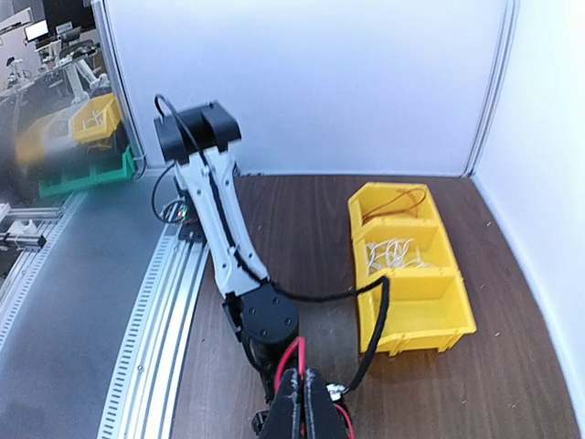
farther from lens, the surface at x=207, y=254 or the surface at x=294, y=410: the surface at x=207, y=254
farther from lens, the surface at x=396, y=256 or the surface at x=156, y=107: the surface at x=156, y=107
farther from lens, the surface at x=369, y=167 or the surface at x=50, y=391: the surface at x=369, y=167
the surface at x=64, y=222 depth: 28.0 inches
